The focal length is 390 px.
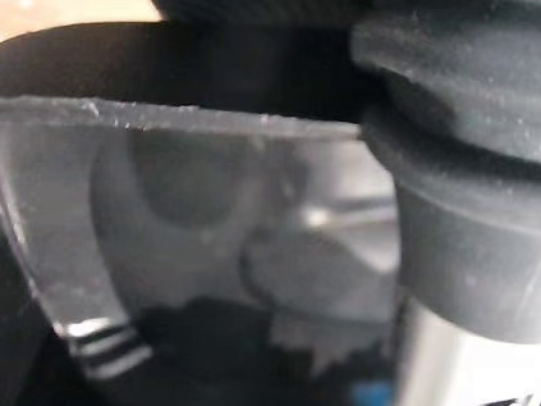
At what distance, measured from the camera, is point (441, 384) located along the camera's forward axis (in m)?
0.130

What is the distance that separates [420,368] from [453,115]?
10.7 centimetres

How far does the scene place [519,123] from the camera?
0.060 m

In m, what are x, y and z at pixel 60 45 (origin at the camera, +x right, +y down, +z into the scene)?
(-0.054, -0.041, 0.114)

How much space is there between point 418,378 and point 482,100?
11.6 cm

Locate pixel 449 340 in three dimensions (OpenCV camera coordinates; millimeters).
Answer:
(59, 45, 118)

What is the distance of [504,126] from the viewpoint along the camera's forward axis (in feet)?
0.200

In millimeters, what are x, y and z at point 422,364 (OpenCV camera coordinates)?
(56, 60, 133)

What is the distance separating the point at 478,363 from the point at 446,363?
0.035ft

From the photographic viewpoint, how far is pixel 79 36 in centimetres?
11.9

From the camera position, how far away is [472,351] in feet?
0.380

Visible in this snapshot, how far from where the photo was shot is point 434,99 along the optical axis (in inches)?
2.57

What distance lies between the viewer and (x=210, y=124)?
0.087 m

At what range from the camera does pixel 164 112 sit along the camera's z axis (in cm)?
8.7

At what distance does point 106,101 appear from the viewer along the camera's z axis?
89 mm
